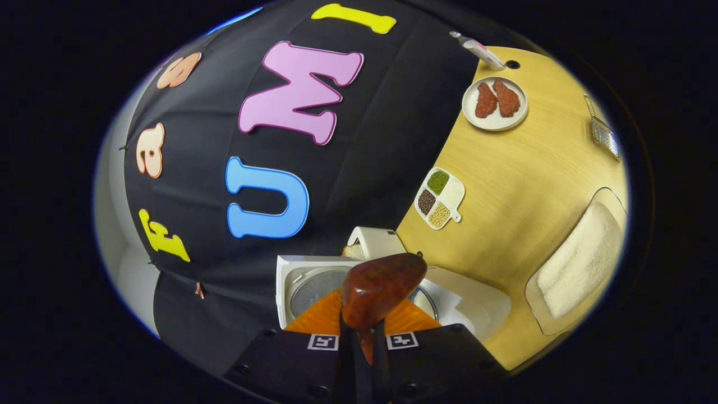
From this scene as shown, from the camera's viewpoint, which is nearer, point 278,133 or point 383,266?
point 383,266

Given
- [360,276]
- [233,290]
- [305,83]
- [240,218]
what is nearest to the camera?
[360,276]

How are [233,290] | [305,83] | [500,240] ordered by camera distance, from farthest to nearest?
[233,290] → [305,83] → [500,240]

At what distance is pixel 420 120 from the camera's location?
0.51 m

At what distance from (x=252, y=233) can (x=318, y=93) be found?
0.57m

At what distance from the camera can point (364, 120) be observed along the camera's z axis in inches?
18.95

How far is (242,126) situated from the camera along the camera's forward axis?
0.39m

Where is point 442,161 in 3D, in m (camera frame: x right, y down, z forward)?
(0.249, -0.155, 0.491)

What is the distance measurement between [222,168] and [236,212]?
0.18 meters

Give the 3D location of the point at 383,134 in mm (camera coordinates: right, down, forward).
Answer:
(71, -252, 517)

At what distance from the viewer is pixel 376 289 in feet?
0.26

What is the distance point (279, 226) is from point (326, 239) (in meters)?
0.18

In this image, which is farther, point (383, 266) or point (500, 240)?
point (500, 240)

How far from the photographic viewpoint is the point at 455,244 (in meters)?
0.40

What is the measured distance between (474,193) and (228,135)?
0.71m

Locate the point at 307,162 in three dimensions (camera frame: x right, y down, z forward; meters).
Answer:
(-0.161, -0.150, 0.511)

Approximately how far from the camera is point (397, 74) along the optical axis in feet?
1.33

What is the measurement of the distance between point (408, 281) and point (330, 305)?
0.06 meters

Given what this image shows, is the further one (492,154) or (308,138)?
(308,138)

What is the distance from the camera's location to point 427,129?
1.737ft

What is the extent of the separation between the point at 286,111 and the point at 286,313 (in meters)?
0.57

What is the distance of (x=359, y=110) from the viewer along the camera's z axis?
18.16 inches

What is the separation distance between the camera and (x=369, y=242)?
0.52m
